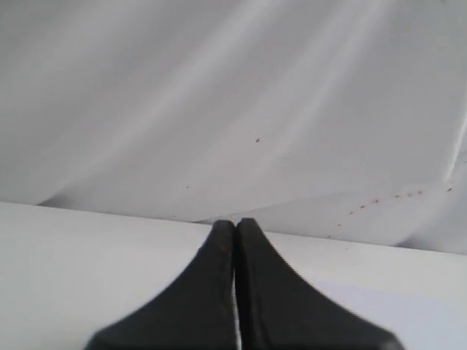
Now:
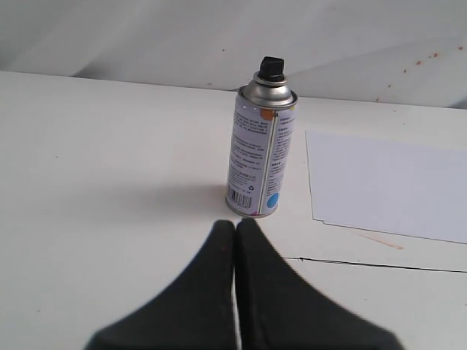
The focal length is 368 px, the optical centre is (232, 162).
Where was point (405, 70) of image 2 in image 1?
[351, 213]
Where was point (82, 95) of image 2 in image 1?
[45, 227]
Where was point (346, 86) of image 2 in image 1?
[301, 223]
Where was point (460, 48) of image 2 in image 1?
[397, 196]
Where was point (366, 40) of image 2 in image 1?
[316, 185]
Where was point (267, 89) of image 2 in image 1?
hidden
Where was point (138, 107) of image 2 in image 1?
[101, 240]
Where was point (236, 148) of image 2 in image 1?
hidden
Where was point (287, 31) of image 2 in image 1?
[247, 174]
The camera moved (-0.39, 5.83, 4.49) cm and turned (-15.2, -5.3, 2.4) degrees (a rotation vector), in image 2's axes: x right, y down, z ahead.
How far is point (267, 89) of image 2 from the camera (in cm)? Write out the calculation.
In image 1: hidden, so can't triangulate
Depth by eye ≈ 32.9 cm
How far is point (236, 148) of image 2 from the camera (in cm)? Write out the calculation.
In image 1: hidden, so can't triangulate
Depth by eye ≈ 36.4 cm
